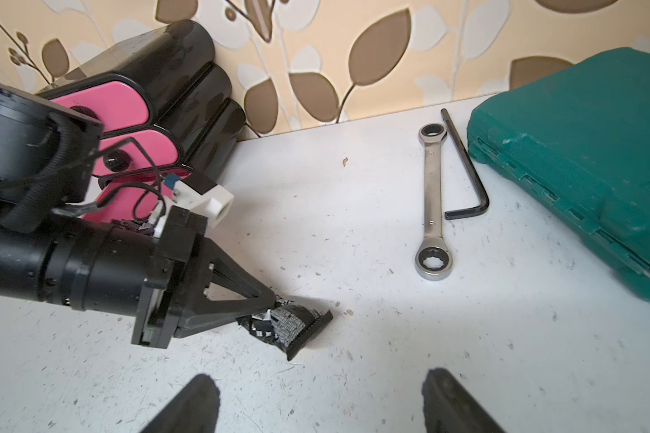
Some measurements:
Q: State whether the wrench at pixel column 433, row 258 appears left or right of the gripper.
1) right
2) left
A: 1
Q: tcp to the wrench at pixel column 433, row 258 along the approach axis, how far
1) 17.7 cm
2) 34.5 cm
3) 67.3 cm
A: 1
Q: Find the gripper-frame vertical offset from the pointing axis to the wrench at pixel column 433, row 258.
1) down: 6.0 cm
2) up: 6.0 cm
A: 1
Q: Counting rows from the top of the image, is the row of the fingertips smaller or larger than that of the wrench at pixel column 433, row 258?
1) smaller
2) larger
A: 2
